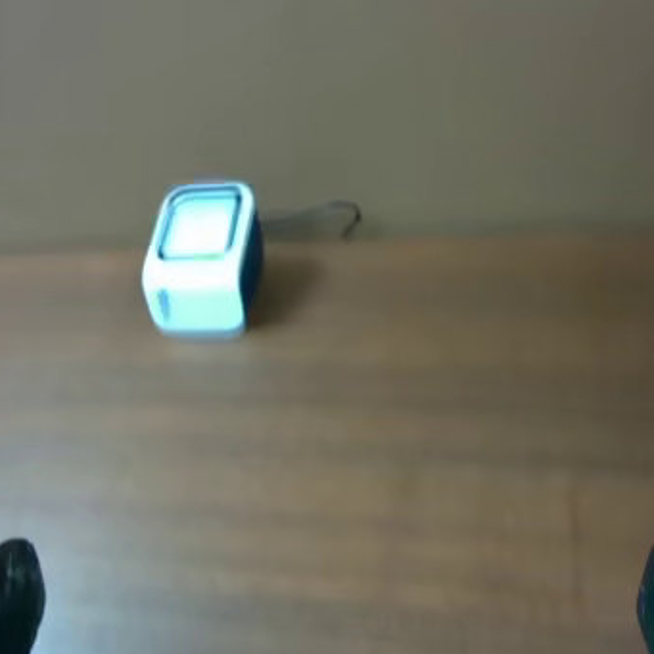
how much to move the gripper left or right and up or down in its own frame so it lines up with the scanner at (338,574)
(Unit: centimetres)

left: 0.3 centimetres and down: 20.7 centimetres

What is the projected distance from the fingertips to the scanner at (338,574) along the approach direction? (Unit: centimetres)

~20.8 centimetres

